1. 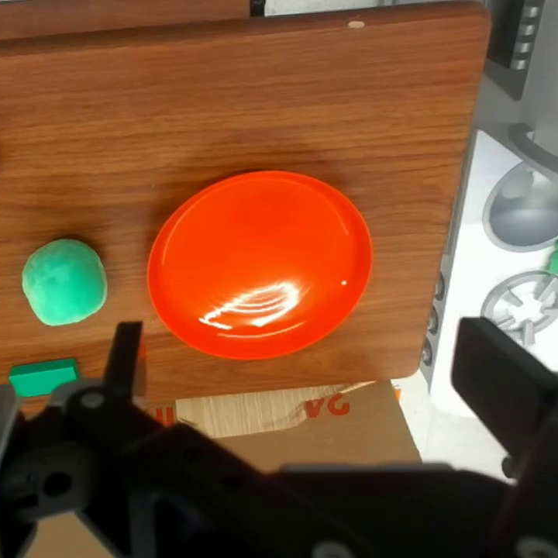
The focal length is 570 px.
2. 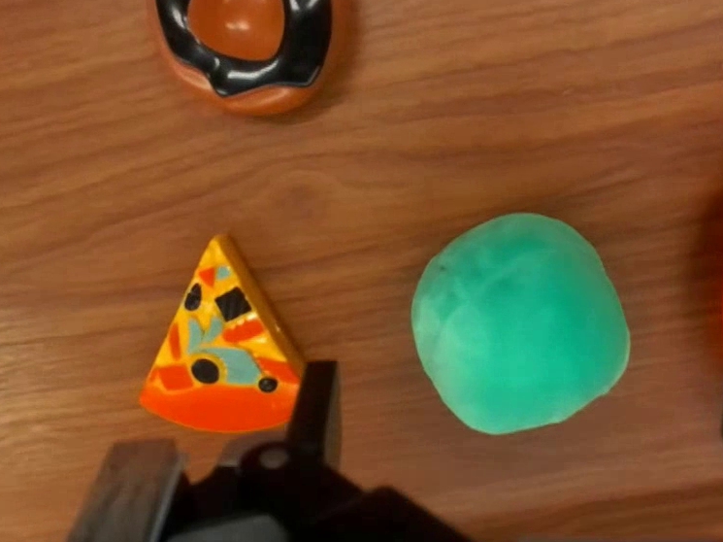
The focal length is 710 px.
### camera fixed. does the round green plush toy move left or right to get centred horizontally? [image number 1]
right

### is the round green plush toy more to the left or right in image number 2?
right

